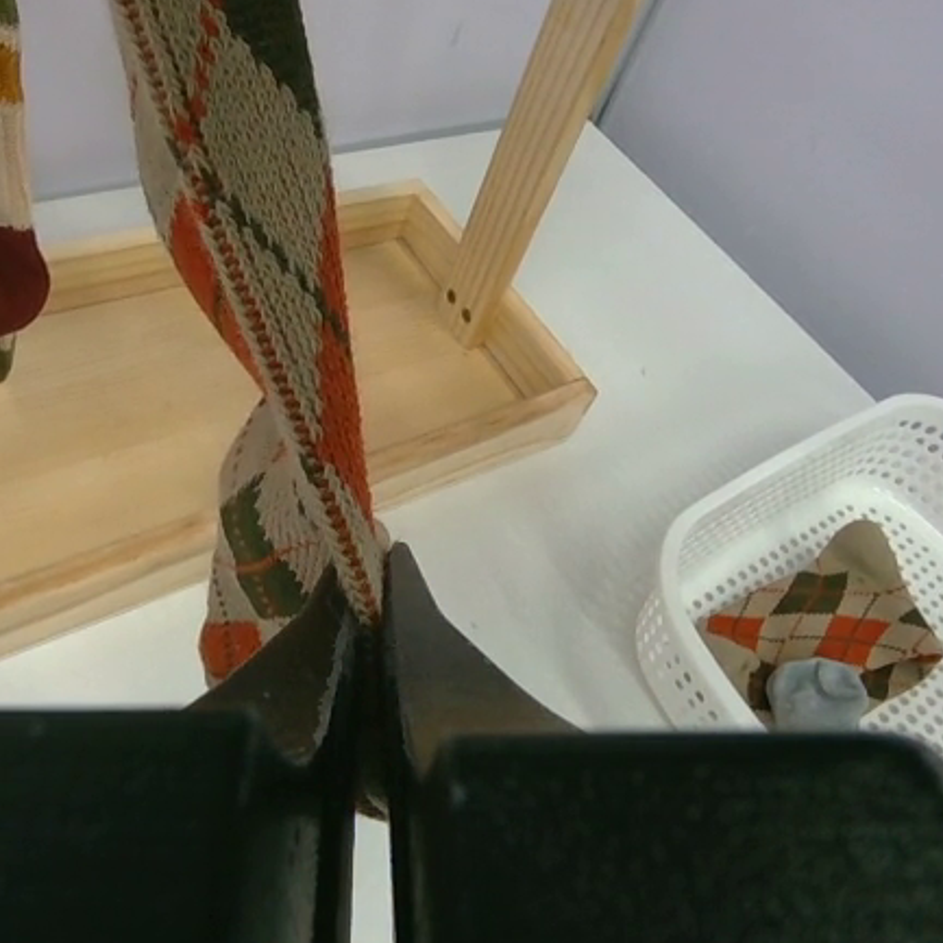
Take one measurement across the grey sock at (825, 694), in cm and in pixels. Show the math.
True span: about 5.6 cm
Endpoints: (767, 694), (867, 694)
Span in pixels = 867 - 767 = 100 px
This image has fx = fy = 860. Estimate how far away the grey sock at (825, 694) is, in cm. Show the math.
Depth = focal length * true span / span in pixels = 860 * 5.6 / 100 = 48.2 cm
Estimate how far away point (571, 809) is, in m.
0.032
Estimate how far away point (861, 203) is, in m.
0.746
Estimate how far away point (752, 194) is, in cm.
82.7
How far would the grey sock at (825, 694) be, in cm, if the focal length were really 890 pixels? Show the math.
Depth = focal length * true span / span in pixels = 890 * 5.6 / 100 = 49.8 cm
